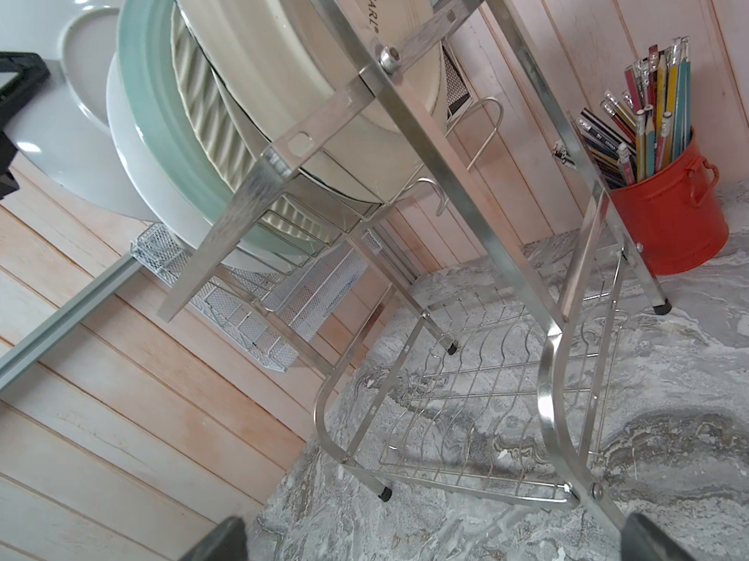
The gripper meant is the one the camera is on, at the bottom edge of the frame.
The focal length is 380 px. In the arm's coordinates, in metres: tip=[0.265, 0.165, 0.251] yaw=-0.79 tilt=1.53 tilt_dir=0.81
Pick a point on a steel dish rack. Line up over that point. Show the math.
Steel dish rack: pixel (490, 394)
Going straight down, the gripper lands: below the image
Gap right in the image ≈ -0.084 m
Gap up in the image ≈ 0.328 m
Image right, in the arm's axes = (cos(yaw), sin(yaw)) = (cos(-0.79), sin(-0.79)) = (0.704, -0.710)
Image up, in the arm's axes = (-sin(yaw), cos(yaw)) = (0.710, 0.704)
Move = gap right × image right + gap up × image up = -0.084 × (0.704, -0.710) + 0.328 × (0.710, 0.704) = (0.174, 0.291) m
Goal = tip + move = (0.265, 0.165) + (0.174, 0.291) = (0.439, 0.456) m
Distance to move = √(0.174² + 0.291²) = 0.339 m
Lined up to begin with (within 0.02 m)? 0.339 ≥ 0.02, so no
